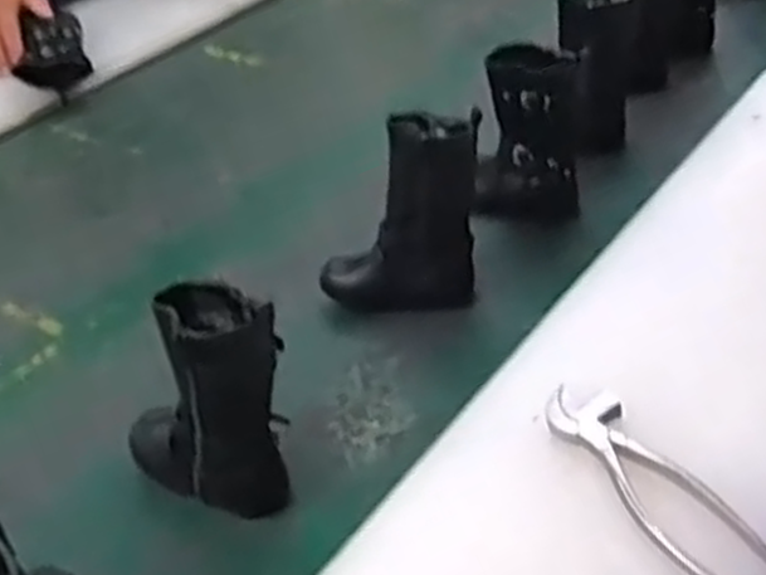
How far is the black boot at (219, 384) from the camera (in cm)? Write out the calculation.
Endpoints: (212, 280), (213, 507)
True span ≈ 15.8 cm
Apparent span = √((213 - 212)² + (507 - 280)²) = 227 px
Focal length ≈ 990 px
Depth = focal length × true span / apparent span = 990 × 15.8 / 227 = 68.9 cm
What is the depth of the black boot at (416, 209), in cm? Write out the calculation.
Endpoints: (399, 113), (399, 311)
True span ≈ 17.3 cm
Apparent span = 311 - 113 = 198 px
Depth = focal length × true span / apparent span = 990 × 17.3 / 198 = 86.5 cm
